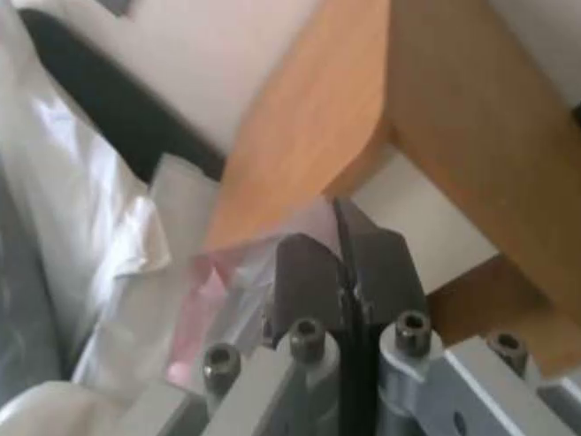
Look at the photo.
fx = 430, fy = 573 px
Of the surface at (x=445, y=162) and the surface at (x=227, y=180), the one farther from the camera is the surface at (x=227, y=180).
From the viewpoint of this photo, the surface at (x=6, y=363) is 611 mm away.
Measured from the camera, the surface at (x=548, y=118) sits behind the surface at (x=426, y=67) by 174 mm.
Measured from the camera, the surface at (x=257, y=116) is 692 mm away.
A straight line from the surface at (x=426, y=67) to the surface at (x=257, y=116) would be 343 mm long.
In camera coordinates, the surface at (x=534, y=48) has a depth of 624 mm.
